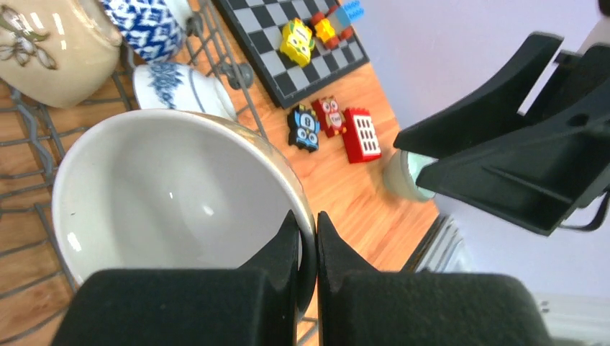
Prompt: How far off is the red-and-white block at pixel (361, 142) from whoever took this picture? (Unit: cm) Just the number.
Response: 55.5

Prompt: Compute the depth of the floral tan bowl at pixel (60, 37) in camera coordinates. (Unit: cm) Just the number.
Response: 21.6

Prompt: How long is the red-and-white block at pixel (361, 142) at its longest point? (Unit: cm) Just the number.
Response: 10.2

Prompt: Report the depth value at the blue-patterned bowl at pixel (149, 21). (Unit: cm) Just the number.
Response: 27.8

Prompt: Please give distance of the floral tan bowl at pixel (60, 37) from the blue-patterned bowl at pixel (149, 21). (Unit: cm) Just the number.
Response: 8.1

